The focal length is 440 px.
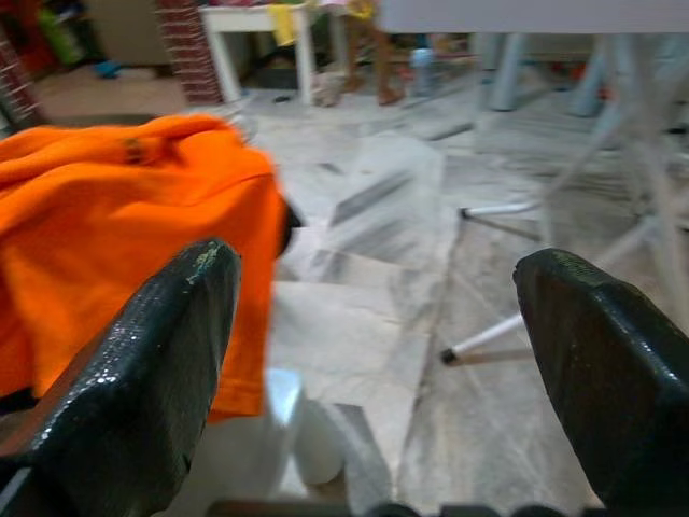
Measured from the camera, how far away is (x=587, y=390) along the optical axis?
0.244 feet

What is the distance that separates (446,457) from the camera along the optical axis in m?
0.794

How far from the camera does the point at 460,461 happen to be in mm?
788

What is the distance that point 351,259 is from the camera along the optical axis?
118.4 centimetres

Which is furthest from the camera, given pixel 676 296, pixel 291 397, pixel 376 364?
pixel 376 364

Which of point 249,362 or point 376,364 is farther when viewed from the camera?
point 376,364

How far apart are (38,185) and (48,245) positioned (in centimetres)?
2.7

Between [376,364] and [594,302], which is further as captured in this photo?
[376,364]

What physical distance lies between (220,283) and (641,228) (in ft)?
2.562

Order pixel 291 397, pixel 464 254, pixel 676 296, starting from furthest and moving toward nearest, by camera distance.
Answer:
1. pixel 464 254
2. pixel 676 296
3. pixel 291 397

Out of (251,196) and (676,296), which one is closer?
(251,196)

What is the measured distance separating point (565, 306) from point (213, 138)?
30.5cm

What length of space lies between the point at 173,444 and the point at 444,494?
2.656 ft

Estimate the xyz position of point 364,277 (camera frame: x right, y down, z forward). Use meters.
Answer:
(0.051, 0.057, 1.133)

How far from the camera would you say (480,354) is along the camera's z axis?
0.938 metres

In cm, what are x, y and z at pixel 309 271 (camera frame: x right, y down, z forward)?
(-9.4, 4.4, 116.2)

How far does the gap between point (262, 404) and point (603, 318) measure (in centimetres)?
24.6

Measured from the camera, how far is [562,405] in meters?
0.083

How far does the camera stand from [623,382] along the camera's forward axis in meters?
0.065

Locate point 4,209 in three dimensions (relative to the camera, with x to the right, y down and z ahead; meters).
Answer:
(-0.145, -0.020, 0.186)

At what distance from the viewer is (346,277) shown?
1138 millimetres

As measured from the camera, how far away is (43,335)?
18.4cm

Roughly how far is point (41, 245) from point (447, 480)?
2.520 ft
